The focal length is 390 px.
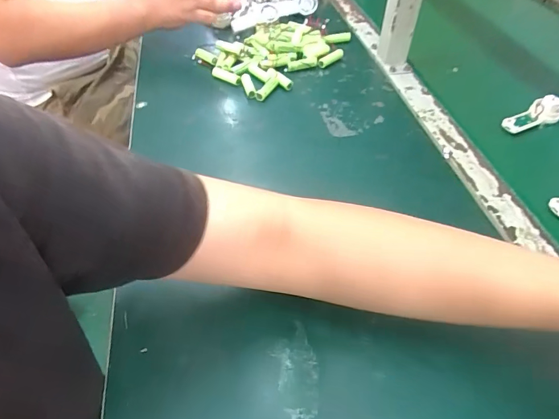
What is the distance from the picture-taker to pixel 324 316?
34.6 cm

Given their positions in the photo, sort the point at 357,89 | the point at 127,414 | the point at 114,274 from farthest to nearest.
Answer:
1. the point at 357,89
2. the point at 127,414
3. the point at 114,274

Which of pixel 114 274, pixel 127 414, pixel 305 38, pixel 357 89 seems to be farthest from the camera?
pixel 305 38

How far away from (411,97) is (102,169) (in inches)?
20.27

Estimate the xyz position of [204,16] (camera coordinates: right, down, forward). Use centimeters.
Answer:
(-12.1, -30.9, 64.1)

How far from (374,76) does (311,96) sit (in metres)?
0.13

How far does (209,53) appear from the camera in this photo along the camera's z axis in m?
0.66

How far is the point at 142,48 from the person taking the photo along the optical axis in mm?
694

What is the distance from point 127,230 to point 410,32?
1.901 ft

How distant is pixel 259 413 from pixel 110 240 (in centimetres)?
17.7

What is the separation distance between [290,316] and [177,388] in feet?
0.37

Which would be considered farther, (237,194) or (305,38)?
(305,38)

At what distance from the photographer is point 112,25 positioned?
0.63 metres

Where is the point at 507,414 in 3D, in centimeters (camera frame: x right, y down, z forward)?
(17.5, 15.8, 30.2)

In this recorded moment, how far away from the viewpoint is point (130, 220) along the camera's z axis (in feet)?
0.78

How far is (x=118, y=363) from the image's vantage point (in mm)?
320

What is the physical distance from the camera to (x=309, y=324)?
1.118 ft

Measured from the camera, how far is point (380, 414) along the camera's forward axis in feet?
0.98

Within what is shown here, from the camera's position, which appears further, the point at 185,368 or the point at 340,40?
the point at 340,40

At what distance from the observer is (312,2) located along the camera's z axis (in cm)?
78.7

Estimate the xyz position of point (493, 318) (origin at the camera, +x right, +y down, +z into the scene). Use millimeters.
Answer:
(151, 78, 282)

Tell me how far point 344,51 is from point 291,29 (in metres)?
0.12

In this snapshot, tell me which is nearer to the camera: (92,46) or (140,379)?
(140,379)
